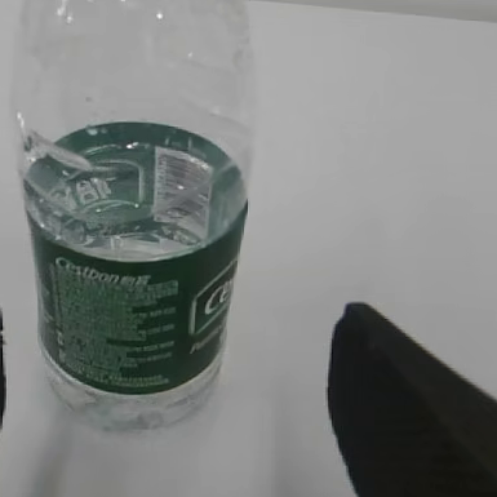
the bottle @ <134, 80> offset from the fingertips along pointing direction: 26 centimetres
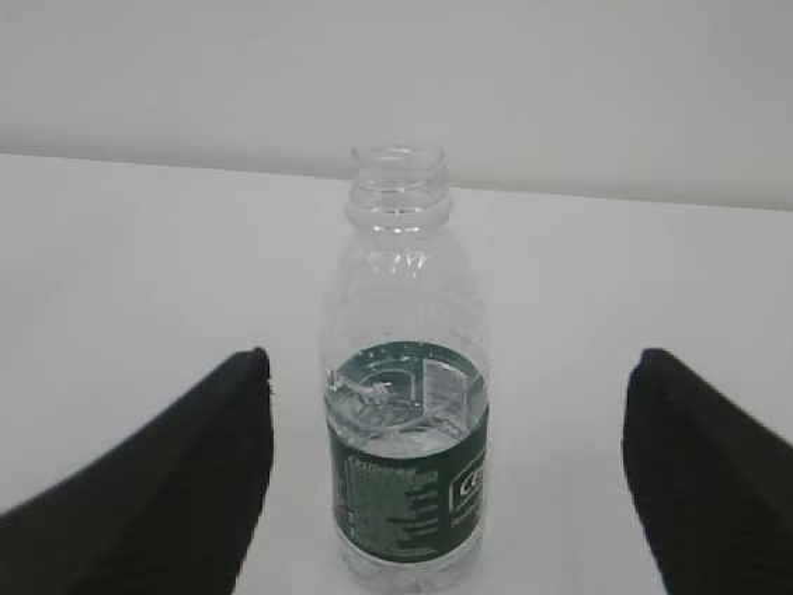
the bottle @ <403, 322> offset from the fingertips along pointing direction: 9 centimetres
